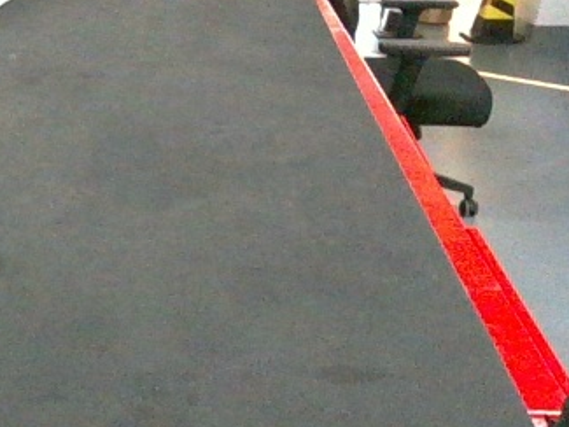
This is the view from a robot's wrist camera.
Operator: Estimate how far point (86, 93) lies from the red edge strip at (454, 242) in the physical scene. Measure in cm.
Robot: 52.1 centimeters
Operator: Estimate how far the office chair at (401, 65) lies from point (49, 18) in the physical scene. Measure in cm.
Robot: 105.1 centimeters
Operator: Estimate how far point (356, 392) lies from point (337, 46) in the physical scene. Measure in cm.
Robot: 79.9 centimeters
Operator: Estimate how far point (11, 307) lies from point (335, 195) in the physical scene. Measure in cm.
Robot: 32.1 centimeters
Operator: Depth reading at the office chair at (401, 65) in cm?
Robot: 198.7 centimeters
